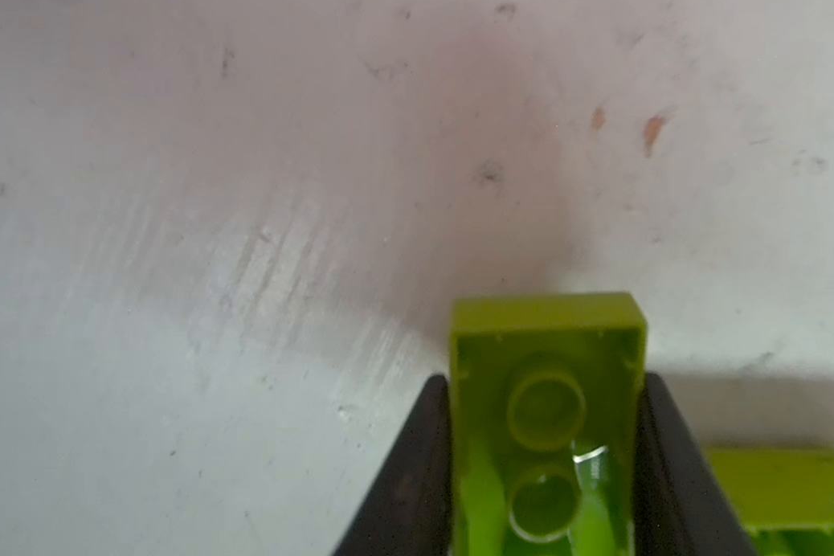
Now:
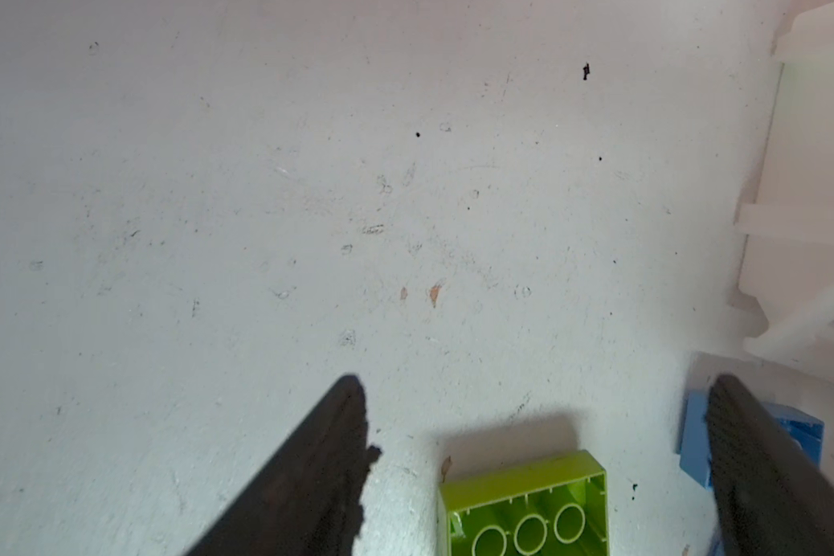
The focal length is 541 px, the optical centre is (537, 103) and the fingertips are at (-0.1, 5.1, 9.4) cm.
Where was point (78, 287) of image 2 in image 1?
out of view
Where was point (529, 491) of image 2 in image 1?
[787, 524]
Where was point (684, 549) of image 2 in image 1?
out of view
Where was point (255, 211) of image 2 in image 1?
out of view
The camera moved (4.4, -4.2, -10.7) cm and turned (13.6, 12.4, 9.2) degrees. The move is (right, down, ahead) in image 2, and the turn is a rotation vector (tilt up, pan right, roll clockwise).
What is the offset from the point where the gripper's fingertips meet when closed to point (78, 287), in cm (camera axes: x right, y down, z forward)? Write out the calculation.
Match in image 1: out of view, so can't triangulate
Estimated depth ≈ 18.0 cm
Right of the camera ≈ -15.3 cm
Down from the camera ≈ 5.8 cm
From the fingertips = (right, down, depth) - fingertips = (-15.3, 5.8, 18.0) - (-0.1, 5.1, 9.4) = (-15.2, 0.7, 8.6) cm
Between the fingers? no
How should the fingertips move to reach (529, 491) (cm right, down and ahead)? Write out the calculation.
Match in image 1: (787, 524)
Lens distortion: small
Without the rotation = (787, 524) rotated by (-13.6, -12.4, -9.2) degrees = (777, 673)
Disparity in x = 777 - 529 = 248 px
Pixels from centre = 777 - 537 = 240 px
Depth = (focal length × move right - pixels from centre × move ahead) / disparity = (541 × 4.4 - 240 × (-10.7)) / 248 = (2380.4 - (-2568)) / 248 = 4948.4 / 248 = 20.0 cm
Right of the camera ≈ -0.3 cm
Down from the camera ≈ 13.4 cm
From the fingertips = (right, down, depth) - fingertips = (-0.3, 13.4, 20.0) - (-0.1, 5.1, 9.4) = (-0.2, 8.3, 10.6) cm
Between the fingers? no
